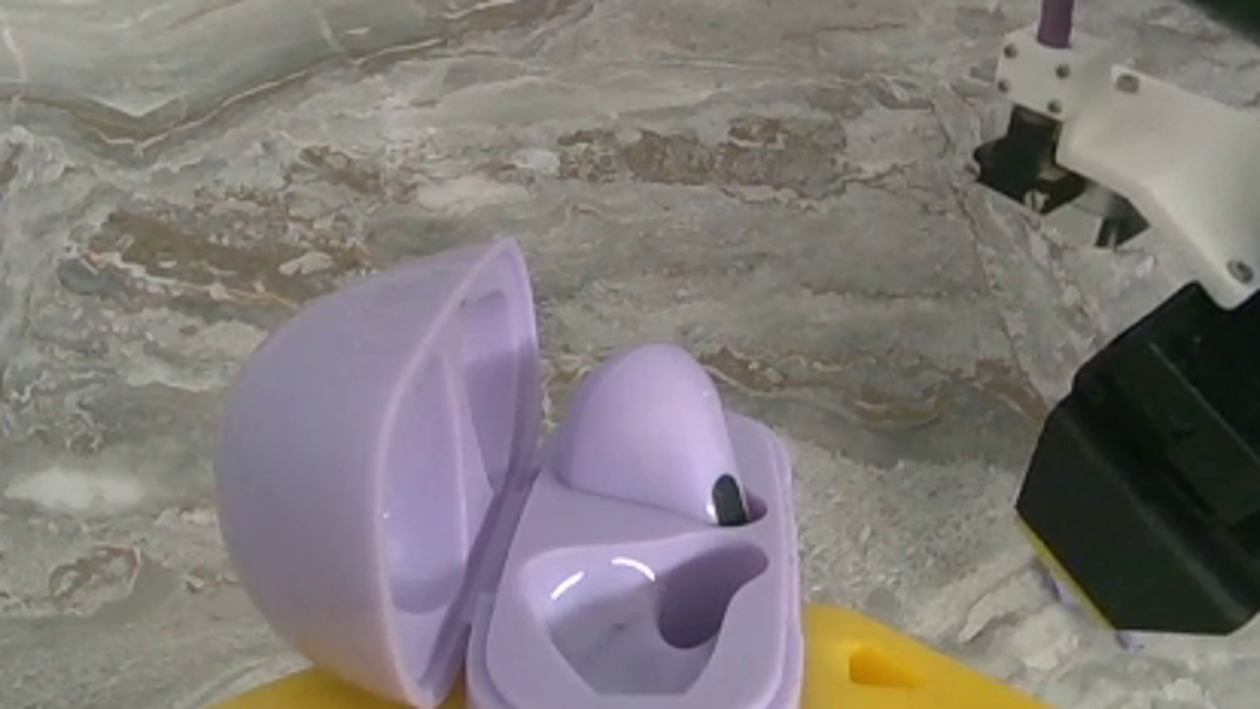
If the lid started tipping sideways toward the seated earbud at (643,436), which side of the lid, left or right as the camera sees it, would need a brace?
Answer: Right.
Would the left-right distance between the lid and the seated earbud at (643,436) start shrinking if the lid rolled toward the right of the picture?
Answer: Yes.
